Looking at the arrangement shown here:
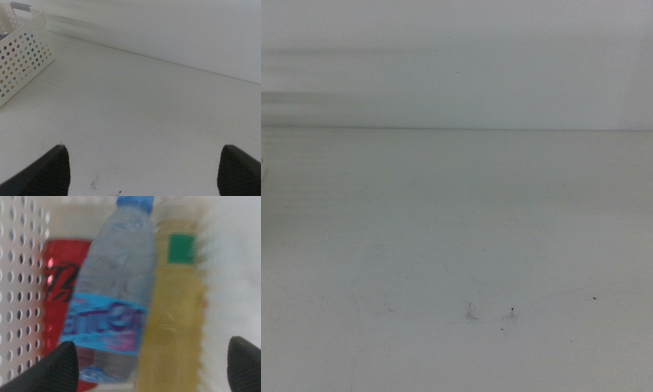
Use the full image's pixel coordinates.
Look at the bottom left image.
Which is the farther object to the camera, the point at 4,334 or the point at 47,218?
the point at 47,218

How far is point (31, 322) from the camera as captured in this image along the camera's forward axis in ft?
0.766

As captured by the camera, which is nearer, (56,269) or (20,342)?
(20,342)

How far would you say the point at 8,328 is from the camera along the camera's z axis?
0.199 metres

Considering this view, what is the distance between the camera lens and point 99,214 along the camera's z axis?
0.271 m

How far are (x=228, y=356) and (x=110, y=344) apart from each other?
0.100 metres

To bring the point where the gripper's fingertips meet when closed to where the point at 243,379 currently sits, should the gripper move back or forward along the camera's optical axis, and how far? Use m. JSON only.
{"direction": "back", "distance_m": 0.020}

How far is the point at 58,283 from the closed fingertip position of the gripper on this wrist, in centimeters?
16.3

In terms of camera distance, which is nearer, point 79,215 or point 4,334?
point 4,334

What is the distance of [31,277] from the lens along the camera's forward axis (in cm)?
23.4

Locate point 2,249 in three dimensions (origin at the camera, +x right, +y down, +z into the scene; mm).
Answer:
(-95, -33, 190)

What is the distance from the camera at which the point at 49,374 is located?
91 millimetres

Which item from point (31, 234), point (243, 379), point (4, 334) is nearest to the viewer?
point (243, 379)

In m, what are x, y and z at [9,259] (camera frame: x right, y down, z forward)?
(-0.095, -0.027, 0.199)

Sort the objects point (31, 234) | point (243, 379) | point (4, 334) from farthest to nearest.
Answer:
point (31, 234) → point (4, 334) → point (243, 379)

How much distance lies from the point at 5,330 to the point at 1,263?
0.168 feet

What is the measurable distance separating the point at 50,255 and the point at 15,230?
5.0 cm

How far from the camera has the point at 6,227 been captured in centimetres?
19.5

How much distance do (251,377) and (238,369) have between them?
0.012 meters

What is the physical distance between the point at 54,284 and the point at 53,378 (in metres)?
0.171

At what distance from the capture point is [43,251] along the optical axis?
0.254m

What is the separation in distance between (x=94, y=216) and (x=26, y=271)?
0.311 feet

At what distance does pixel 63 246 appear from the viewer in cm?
25.4

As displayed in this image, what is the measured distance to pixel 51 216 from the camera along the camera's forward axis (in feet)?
0.878

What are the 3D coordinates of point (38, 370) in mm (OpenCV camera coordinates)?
(-33, 27, 91)

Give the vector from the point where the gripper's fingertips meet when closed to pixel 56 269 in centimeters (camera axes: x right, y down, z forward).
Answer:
(-8.5, -5.6, 13.4)
